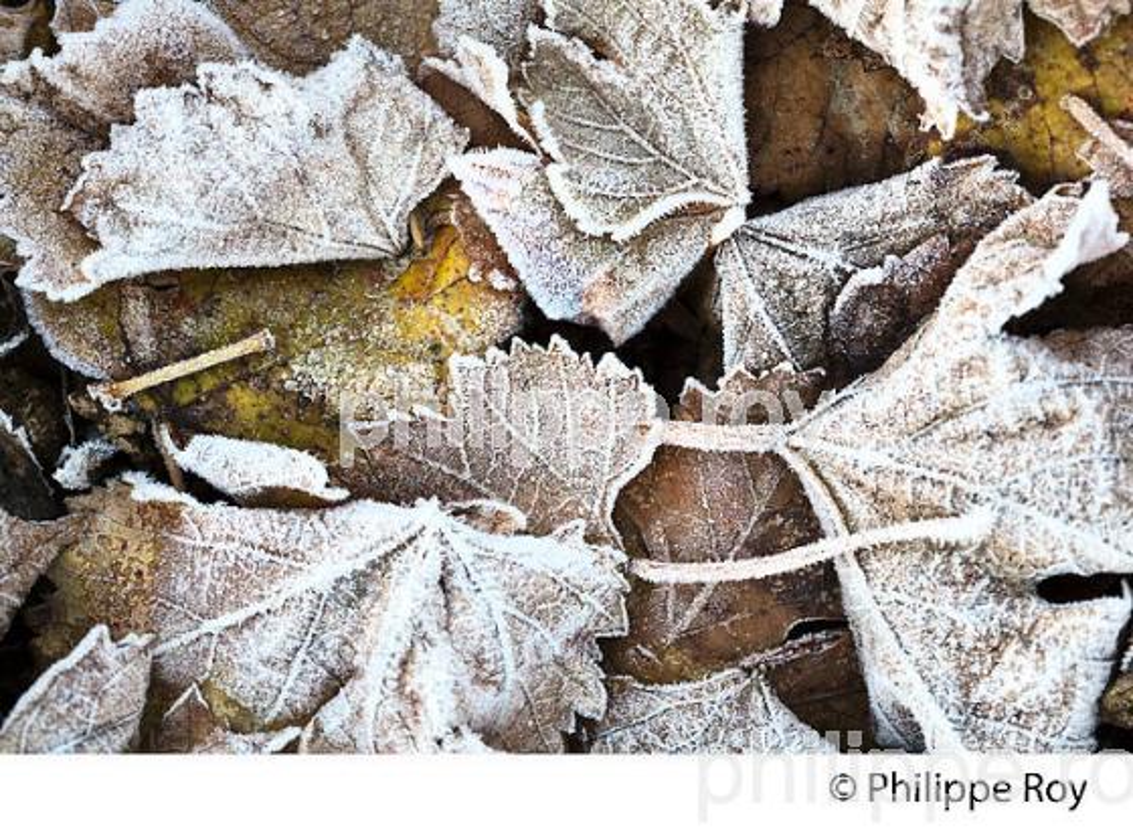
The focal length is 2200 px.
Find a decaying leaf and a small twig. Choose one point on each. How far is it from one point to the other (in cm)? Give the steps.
Decaying leaf: at (361, 616), depth ≈ 41.1 cm
Small twig: at (812, 553), depth ≈ 41.8 cm
Difference across the image ≈ 8.6 cm
Depth difference = 41.8 − 41.1 = 0.7 cm
Distance = √(difference across the image² + depth difference²) = √(8.6² + 0.7²) = 8.6 cm
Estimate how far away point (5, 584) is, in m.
0.41
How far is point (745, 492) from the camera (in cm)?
42.4
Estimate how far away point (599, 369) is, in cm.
41.8
